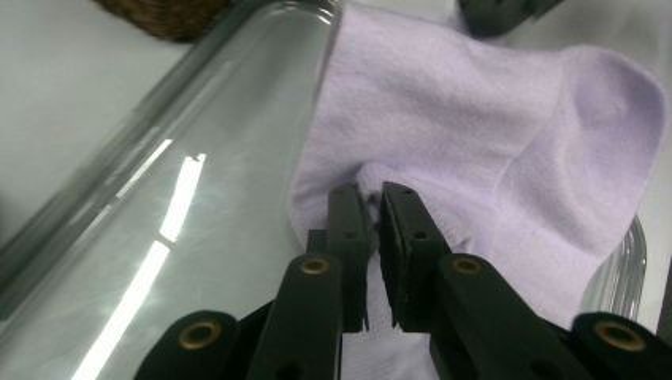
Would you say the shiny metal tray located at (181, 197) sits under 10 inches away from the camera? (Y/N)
Y
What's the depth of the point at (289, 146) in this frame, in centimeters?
13.0 centimeters from the camera.
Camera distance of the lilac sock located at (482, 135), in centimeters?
10.4 centimeters, roughly.
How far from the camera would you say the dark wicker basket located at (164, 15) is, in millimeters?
Somewhere near 114 millimeters.
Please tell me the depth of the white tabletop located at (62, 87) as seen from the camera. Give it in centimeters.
11.8 centimeters.
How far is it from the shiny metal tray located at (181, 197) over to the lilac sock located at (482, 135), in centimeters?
That's roughly 10.0 centimeters.
